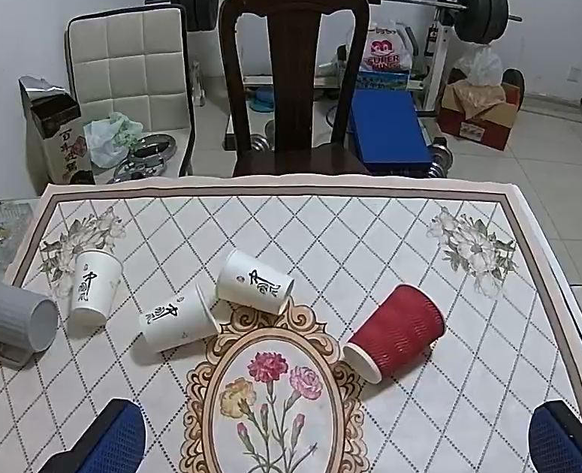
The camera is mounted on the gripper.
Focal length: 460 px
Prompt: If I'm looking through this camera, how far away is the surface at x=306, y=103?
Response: Roughly 1.371 metres

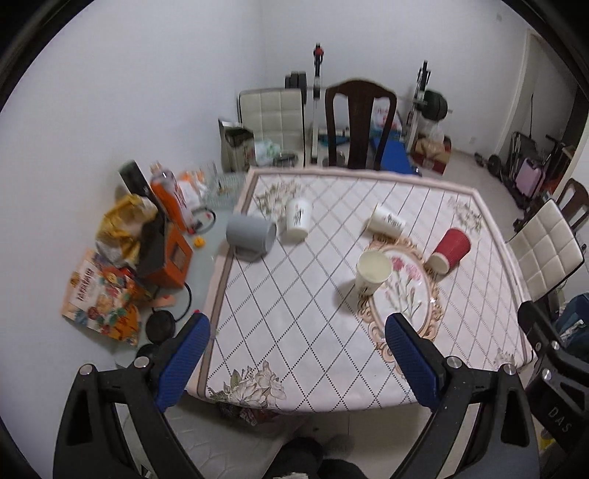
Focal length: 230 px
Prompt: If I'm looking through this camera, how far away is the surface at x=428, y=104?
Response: Roughly 1.531 metres

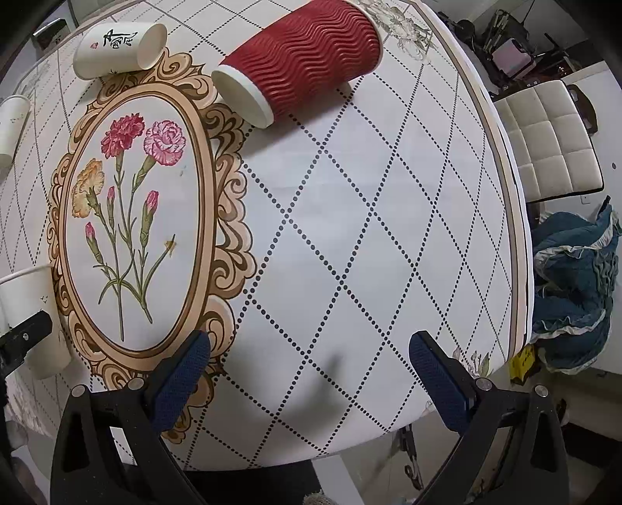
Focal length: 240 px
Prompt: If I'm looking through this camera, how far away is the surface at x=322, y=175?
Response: Roughly 0.178 metres

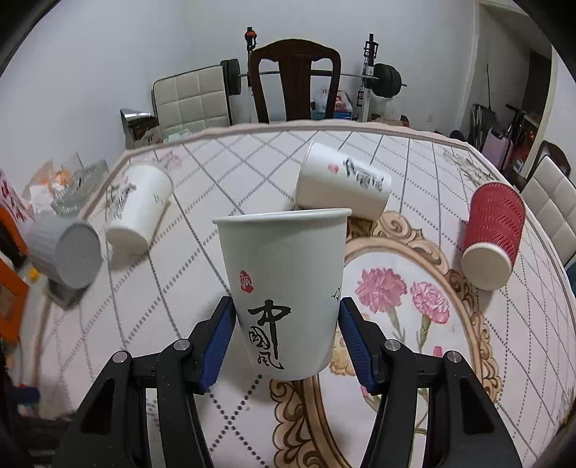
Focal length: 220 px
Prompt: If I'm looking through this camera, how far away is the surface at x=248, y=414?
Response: Roughly 0.122 metres

